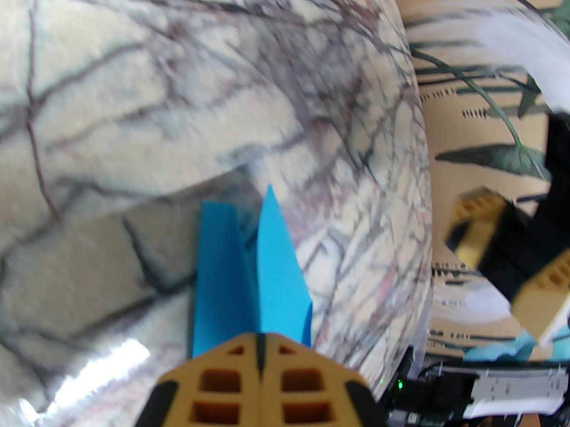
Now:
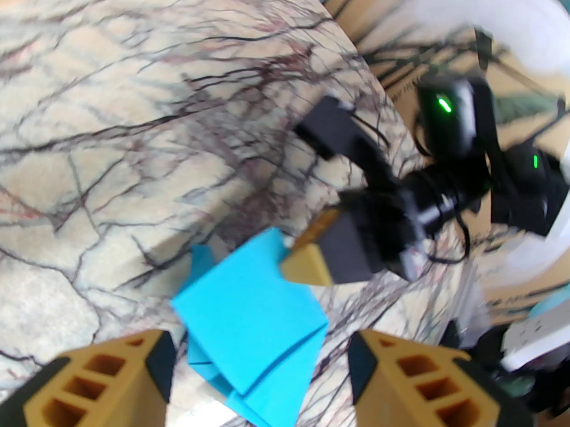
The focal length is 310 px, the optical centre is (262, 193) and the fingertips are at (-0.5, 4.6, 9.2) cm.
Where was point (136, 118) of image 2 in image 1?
out of view
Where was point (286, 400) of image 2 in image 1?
out of view
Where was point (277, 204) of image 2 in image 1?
[335, 196]
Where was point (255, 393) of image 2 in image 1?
out of view
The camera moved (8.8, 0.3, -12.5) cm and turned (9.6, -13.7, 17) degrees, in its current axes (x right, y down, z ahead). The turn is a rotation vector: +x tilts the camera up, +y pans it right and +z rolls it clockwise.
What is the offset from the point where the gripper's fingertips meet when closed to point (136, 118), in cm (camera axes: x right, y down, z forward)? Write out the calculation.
Same point in image 1: out of view, so can't triangulate
Depth ≈ 26.2 cm
Right of the camera ≈ -11.7 cm
Down from the camera ≈ -7.0 cm
From the fingertips = (right, down, depth) − fingertips = (-11.7, -7.0, 26.2) − (-0.5, 4.6, 9.2) = (-11.2, -11.6, 17.0) cm
Between the fingers? no
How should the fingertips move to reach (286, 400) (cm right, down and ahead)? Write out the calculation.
Same point in image 1: out of view, so can't triangulate
Depth ≈ 20.9 cm
Right of the camera ≈ 2.0 cm
Down from the camera ≈ 17.1 cm
From the fingertips = (right, down, depth) − fingertips = (2.0, 17.1, 20.9) − (-0.5, 4.6, 9.2) = (2.5, 12.5, 11.7) cm
Between the fingers? no
